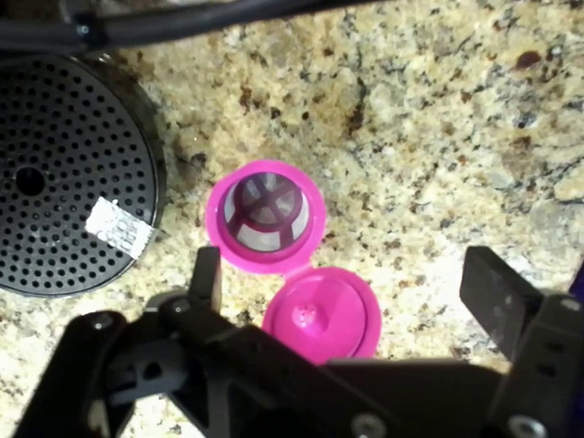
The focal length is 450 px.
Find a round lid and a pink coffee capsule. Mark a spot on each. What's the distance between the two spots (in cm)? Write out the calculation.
Round lid: at (323, 317), depth ≈ 17.5 cm
Pink coffee capsule: at (264, 219), depth ≈ 23.1 cm
Offset in the image plane ≈ 4.4 cm
Depth offset = 23.1 - 17.5 = 5.6 cm
Straight-line distance = sqrt(offset in the image plane^2 + depth offset^2) = sqrt(4.4^2 + 5.6^2) = 7.1 cm
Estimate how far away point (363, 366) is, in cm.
9.7
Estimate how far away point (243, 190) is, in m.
0.226
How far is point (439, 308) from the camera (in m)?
0.250
